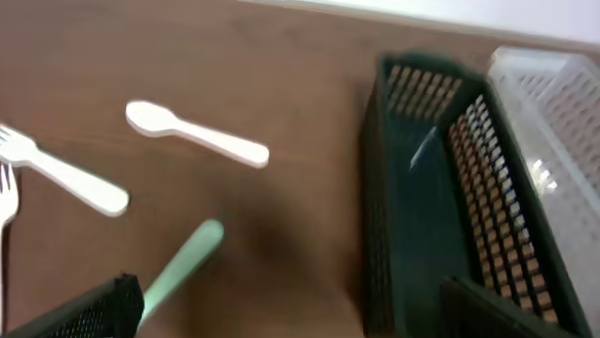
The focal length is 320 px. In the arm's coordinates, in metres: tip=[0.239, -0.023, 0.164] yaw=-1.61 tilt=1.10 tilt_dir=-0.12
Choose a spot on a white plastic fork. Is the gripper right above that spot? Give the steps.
White plastic fork: pixel (0, 203)
Where the gripper would land: below the picture
Error right in the picture ~ -0.223 m
Error up in the picture ~ 0.115 m
Picture right, in the arm's axes = (cos(yaw), sin(yaw)) = (cos(-1.61), sin(-1.61)) = (-0.039, -0.999)
Picture up, in the arm's axes = (-sin(yaw), cos(yaw)) = (0.999, -0.039)
Move = error right * picture right + error up * picture up = -0.223 * (-0.039, -0.999) + 0.115 * (0.999, -0.039) = (0.124, 0.218) m
Target = tip + move = (0.239, -0.023) + (0.124, 0.218) = (0.363, 0.195) m
Length of the move = sqrt(0.124**2 + 0.218**2) = 0.251 m
Lined up (within 0.02 m)? 0.251 >= 0.02, so no
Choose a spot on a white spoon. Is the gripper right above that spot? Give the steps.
White spoon: pixel (153, 120)
Where the gripper would land: below the picture
Error right in the picture ~ -0.120 m
Error up in the picture ~ 0.229 m
Picture right, in the arm's axes = (cos(yaw), sin(yaw)) = (cos(-1.61), sin(-1.61)) = (-0.039, -0.999)
Picture up, in the arm's axes = (-sin(yaw), cos(yaw)) = (0.999, -0.039)
Move = error right * picture right + error up * picture up = -0.120 * (-0.039, -0.999) + 0.229 * (0.999, -0.039) = (0.233, 0.111) m
Target = tip + move = (0.239, -0.023) + (0.233, 0.111) = (0.472, 0.088) m
Length of the move = sqrt(0.233**2 + 0.111**2) = 0.258 m
Lined up (within 0.02 m)? 0.258 >= 0.02, so no
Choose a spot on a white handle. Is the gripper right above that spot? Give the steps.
White handle: pixel (94, 191)
Where the gripper would land: below the picture
Error right in the picture ~ -0.150 m
Error up in the picture ~ 0.133 m
Picture right, in the arm's axes = (cos(yaw), sin(yaw)) = (cos(-1.61), sin(-1.61)) = (-0.039, -0.999)
Picture up, in the arm's axes = (-sin(yaw), cos(yaw)) = (0.999, -0.039)
Move = error right * picture right + error up * picture up = -0.150 * (-0.039, -0.999) + 0.133 * (0.999, -0.039) = (0.139, 0.145) m
Target = tip + move = (0.239, -0.023) + (0.139, 0.145) = (0.378, 0.122) m
Length of the move = sqrt(0.139**2 + 0.145**2) = 0.201 m
Lined up (within 0.02 m)? 0.201 >= 0.02, so no
